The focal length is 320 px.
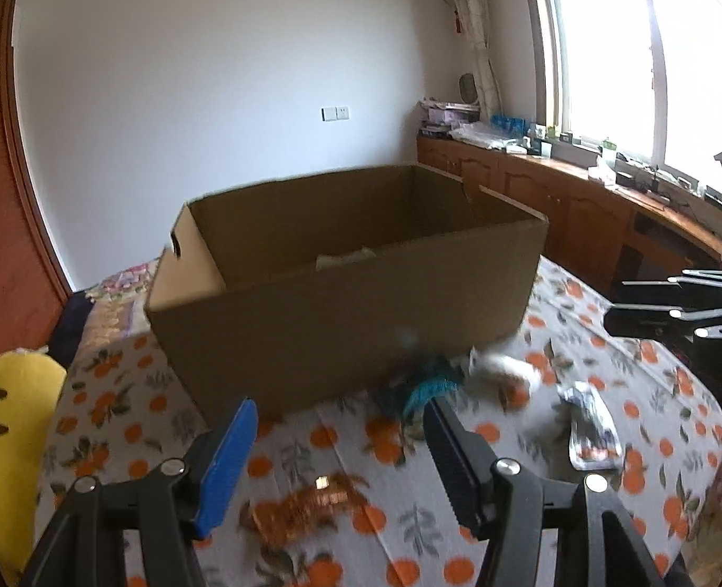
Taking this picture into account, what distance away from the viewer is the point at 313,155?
1887mm

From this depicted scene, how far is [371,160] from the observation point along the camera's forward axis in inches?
81.13

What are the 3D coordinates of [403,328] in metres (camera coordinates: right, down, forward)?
(0.030, 0.025, 0.228)

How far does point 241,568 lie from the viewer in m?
0.130

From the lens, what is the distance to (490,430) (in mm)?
214

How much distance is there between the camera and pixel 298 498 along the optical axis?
0.175m

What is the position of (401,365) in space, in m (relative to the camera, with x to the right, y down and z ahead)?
(0.033, 0.057, 0.252)

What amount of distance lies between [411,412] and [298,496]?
105 mm

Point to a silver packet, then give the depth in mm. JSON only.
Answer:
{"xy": [591, 429], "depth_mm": 183}

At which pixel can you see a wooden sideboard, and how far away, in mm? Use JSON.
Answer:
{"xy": [581, 207], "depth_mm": 1136}

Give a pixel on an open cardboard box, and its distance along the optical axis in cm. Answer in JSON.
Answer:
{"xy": [344, 307], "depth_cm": 19.6}

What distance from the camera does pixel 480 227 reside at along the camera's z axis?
1.059 ft

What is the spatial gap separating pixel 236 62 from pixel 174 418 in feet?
6.302

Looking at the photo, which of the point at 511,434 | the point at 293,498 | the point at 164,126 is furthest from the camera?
the point at 164,126

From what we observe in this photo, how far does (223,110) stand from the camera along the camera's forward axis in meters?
1.513

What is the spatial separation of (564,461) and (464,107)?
215.7cm

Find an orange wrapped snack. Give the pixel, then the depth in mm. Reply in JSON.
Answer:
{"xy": [307, 508], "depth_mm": 169}

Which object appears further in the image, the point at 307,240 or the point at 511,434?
the point at 307,240

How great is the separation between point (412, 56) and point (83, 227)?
2.388 meters

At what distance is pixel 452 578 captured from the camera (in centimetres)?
12.5

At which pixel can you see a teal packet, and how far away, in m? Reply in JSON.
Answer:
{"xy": [431, 387], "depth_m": 0.231}

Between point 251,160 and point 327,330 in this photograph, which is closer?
point 327,330
